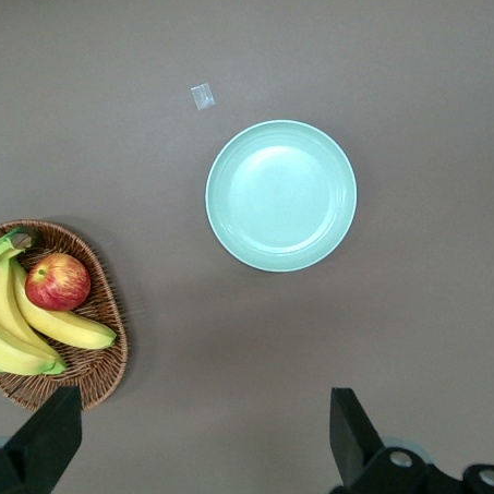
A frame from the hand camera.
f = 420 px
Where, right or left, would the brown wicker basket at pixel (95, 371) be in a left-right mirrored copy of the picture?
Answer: right
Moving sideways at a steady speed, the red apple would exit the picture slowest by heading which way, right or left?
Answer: right
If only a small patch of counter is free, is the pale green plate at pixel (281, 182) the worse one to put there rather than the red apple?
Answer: yes
